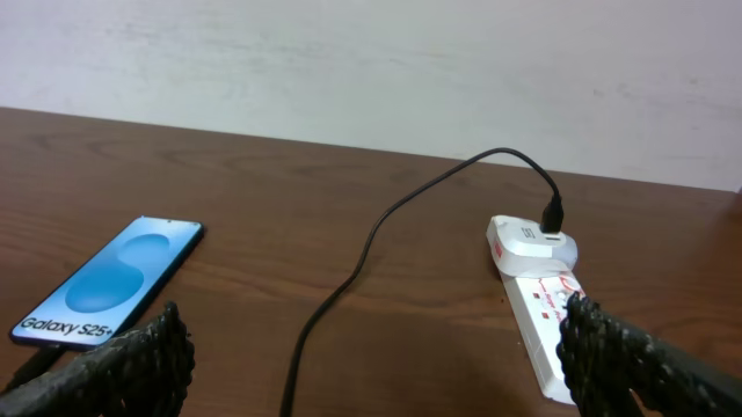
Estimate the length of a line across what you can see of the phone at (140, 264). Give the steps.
True size ≈ 15.2 cm
Endpoints: (52, 343), (190, 221)
Size in pixels = √((190 - 52)² + (343 - 221)²) = 184 px
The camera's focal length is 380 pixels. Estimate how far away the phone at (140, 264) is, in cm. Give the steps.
Depth = focal length × true size / size in pixels = 380 × 15.2 / 184 = 31.4 cm
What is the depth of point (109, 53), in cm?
57.8
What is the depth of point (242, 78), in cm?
58.0
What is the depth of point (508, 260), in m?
0.33
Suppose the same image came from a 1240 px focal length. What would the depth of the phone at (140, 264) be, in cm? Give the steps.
Depth = focal length × true size / size in pixels = 1240 × 15.2 / 184 = 102.4 cm
